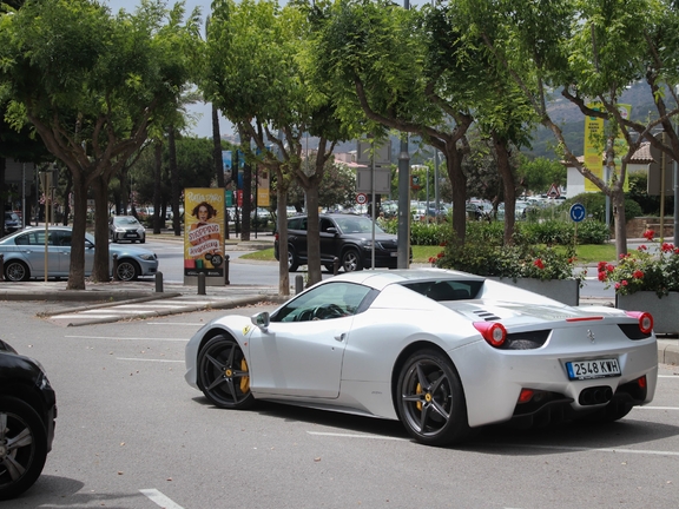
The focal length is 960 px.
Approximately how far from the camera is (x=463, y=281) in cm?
826

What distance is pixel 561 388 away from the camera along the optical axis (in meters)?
6.86

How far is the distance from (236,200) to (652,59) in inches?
2002

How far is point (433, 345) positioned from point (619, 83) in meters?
10.9

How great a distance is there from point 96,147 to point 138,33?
3.42 metres

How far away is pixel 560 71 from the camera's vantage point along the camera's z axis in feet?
55.3

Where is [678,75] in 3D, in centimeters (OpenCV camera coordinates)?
(547, -288, 1542)

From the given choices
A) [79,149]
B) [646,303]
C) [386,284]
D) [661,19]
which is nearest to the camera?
[386,284]

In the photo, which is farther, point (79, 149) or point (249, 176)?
point (249, 176)

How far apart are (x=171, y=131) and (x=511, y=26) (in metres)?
44.1

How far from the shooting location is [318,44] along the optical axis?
18539 millimetres

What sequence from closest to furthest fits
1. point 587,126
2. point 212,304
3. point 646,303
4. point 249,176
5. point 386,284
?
point 386,284
point 646,303
point 212,304
point 587,126
point 249,176

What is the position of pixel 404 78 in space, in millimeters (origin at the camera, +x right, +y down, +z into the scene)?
(1215, -3273, 17812)

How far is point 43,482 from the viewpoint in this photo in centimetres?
625

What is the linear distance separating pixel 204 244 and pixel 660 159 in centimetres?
1111

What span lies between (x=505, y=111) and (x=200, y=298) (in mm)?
7514

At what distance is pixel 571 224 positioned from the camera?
43599mm

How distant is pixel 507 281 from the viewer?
16.0m

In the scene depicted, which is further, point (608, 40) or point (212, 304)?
point (212, 304)

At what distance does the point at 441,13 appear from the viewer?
19.2 m

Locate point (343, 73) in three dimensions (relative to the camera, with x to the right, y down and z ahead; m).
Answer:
(0.08, -3.38, 17.92)

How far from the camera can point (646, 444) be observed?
23.6 feet

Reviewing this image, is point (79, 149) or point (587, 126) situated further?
point (587, 126)
